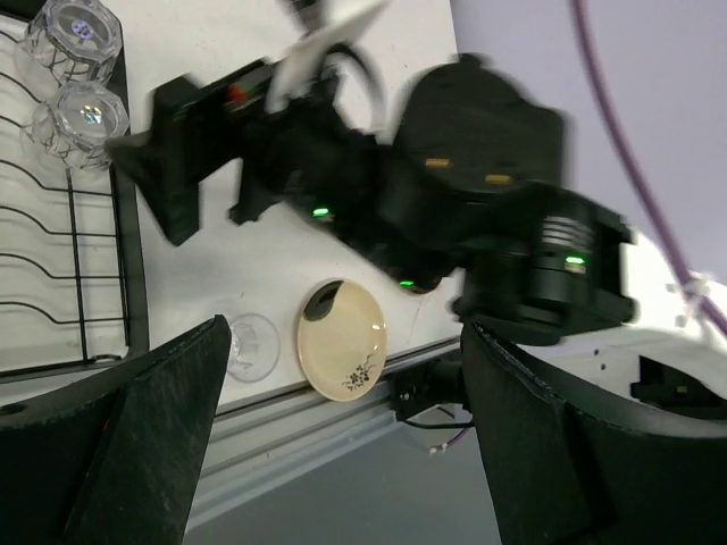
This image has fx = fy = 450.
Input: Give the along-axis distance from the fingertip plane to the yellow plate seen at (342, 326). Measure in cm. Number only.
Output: 23.6
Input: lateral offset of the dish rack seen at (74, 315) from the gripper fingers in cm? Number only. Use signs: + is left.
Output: 23.1
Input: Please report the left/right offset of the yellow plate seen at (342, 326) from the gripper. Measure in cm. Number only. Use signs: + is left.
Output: 2.2
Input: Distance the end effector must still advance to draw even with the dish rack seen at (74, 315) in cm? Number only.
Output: 12.0
